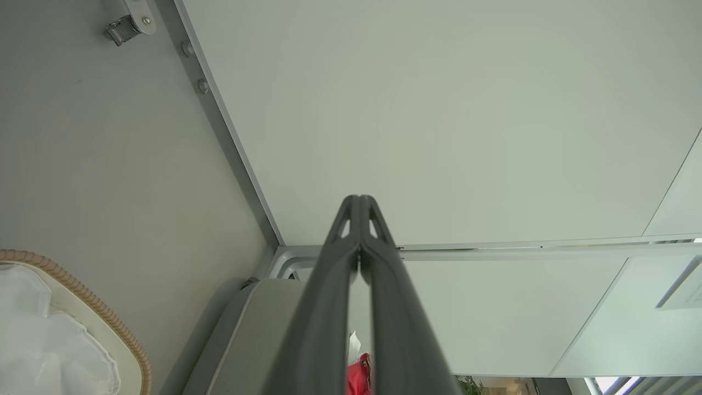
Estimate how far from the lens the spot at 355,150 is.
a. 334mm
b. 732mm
b
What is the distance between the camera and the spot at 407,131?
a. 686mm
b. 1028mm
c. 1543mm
a
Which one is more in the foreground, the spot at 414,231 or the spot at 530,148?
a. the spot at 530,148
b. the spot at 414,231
a
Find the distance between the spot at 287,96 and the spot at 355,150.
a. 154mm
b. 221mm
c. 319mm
b
